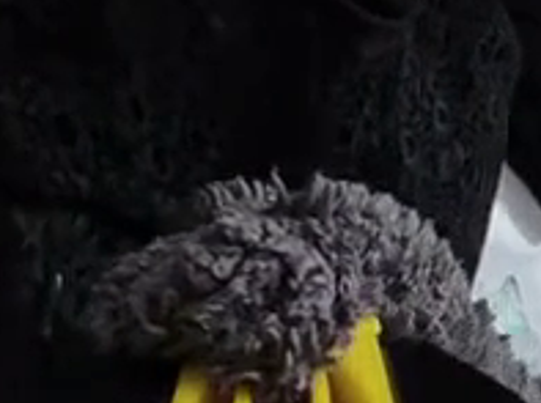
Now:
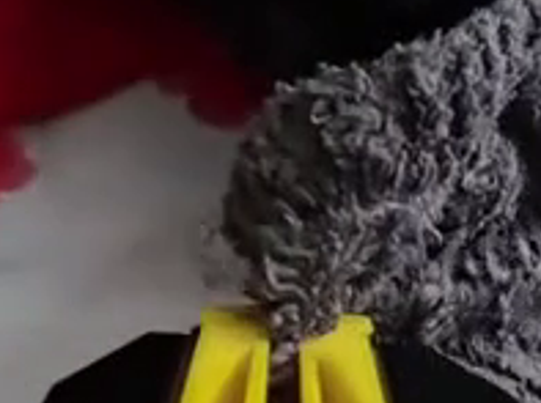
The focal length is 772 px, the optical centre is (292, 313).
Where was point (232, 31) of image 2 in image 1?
out of view
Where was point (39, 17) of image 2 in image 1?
out of view
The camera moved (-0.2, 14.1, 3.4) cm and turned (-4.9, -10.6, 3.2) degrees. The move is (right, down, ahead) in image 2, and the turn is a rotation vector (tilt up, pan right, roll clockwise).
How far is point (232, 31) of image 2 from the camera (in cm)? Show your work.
Same point in image 1: out of view, so can't triangulate
Estimated depth ≈ 24.5 cm
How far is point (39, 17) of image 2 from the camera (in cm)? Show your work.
Same point in image 1: out of view, so can't triangulate
Estimated depth ≈ 22.2 cm
